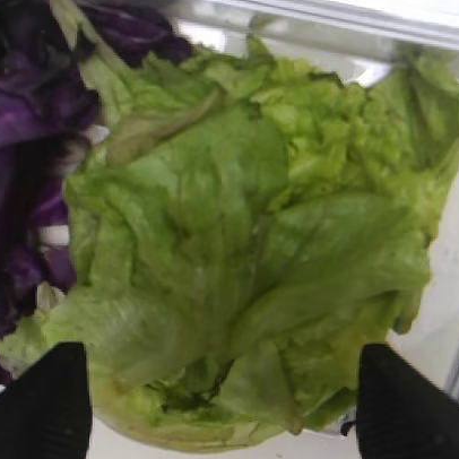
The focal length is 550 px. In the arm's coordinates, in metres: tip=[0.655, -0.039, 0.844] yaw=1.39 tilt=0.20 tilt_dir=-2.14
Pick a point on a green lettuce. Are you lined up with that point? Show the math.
Green lettuce: at (258, 202)
Spot straight below the gripper: (243, 325)
Gap right in the image ≈ 0.002 m
Gap up in the image ≈ 0.033 m
Image right, in the arm's axes = (cos(yaw), sin(yaw)) = (cos(1.39), sin(1.39)) = (0.180, 0.984)
Image up, in the arm's axes = (-sin(yaw), cos(yaw)) = (-0.984, 0.180)
Move = gap right · image right + gap up · image up = 0.002 · (0.180, 0.984) + 0.033 · (-0.984, 0.180) = (-0.032, 0.008) m
Goal = tip + move = (0.655, -0.039) + (-0.032, 0.008) = (0.623, -0.031) m
Distance to move = √((-0.032)² + 0.008²) = 0.033 m
Lined up (within 0.02 m)? 0.033 ≥ 0.02, so no
